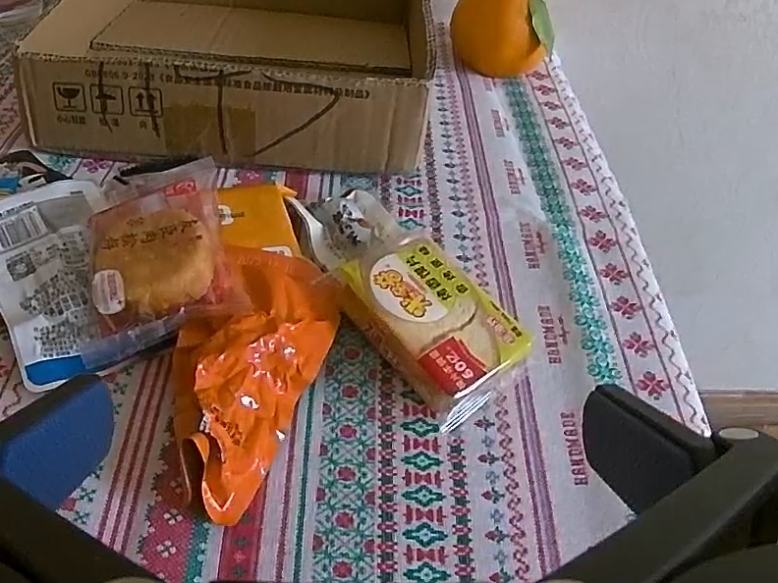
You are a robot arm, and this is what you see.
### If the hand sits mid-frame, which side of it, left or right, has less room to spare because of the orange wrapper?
left

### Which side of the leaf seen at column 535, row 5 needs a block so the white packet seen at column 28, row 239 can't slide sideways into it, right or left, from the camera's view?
left

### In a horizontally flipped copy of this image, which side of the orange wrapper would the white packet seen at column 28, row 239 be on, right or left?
right

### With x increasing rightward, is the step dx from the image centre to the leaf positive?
yes

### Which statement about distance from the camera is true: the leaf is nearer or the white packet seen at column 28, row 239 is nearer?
the white packet is nearer

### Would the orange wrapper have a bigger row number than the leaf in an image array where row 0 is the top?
yes

